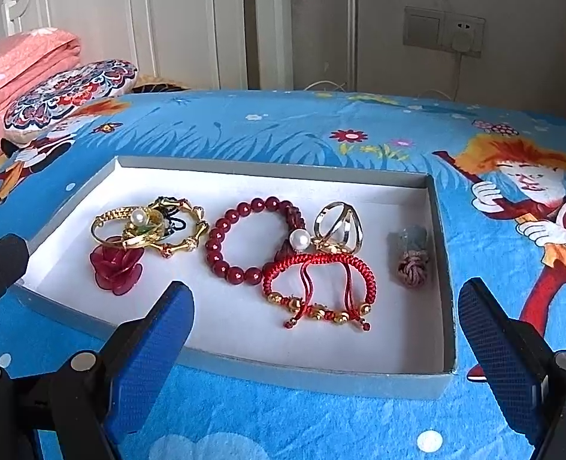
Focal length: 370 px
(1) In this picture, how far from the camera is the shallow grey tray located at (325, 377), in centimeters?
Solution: around 16.1 centimeters
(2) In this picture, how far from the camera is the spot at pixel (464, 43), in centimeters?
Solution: around 62.6 centimeters
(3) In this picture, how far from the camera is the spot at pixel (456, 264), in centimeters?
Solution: around 23.8 centimeters
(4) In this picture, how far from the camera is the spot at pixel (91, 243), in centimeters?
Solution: around 27.9 centimeters
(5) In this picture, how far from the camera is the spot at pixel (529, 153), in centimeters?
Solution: around 35.0 centimeters
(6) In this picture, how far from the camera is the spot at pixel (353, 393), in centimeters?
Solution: around 17.3 centimeters
